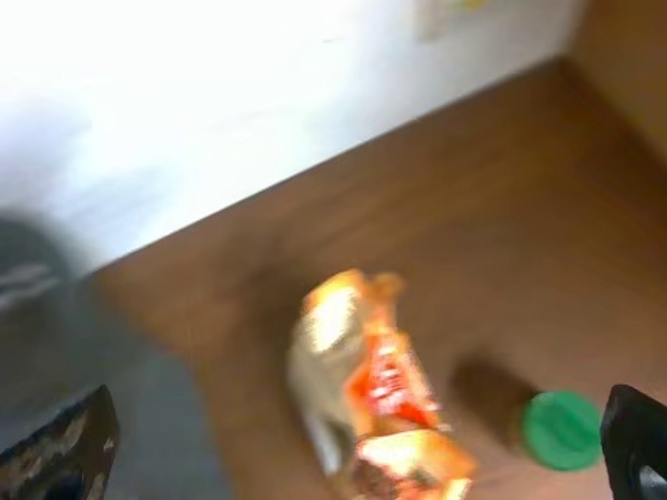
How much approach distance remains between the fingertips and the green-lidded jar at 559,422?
Along the gripper's pointing direction, the green-lidded jar at 559,422 lies ahead of the fingertips by 22 centimetres.
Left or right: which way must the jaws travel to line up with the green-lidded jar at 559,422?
The green-lidded jar at 559,422 is positioned to the gripper's right.
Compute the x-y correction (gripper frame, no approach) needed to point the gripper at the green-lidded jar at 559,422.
To center the green-lidded jar at 559,422 on the tool axis, the gripper moves 16 centimetres right and 23 centimetres down.
